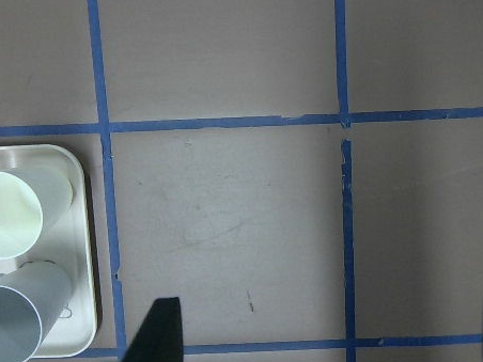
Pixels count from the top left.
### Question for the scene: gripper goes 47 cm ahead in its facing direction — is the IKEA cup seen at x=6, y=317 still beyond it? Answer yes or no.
no

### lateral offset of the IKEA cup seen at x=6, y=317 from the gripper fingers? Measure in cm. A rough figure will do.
left by 28 cm

